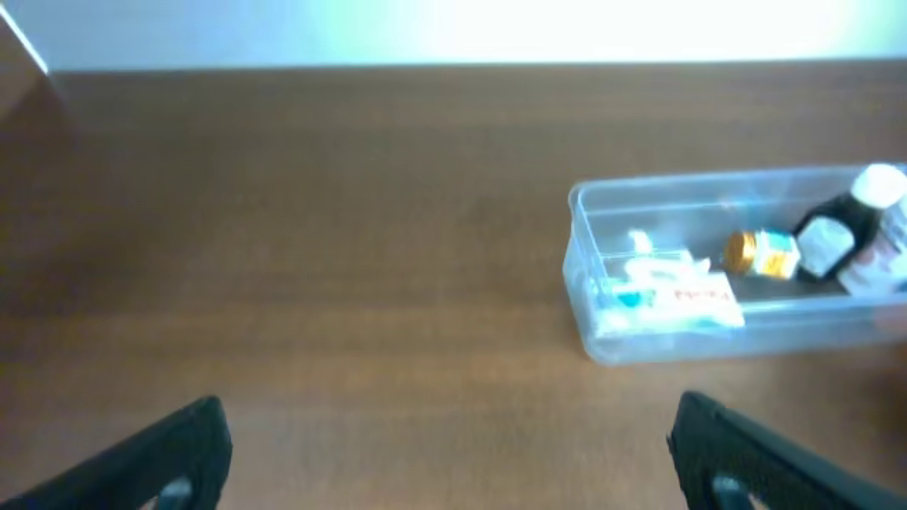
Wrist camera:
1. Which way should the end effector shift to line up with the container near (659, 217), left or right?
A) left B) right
B
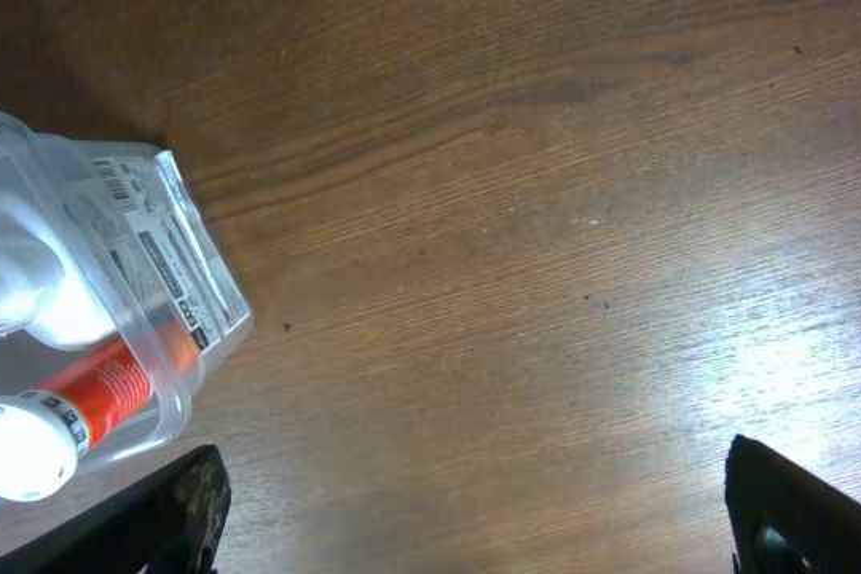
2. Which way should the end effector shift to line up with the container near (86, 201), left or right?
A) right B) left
B
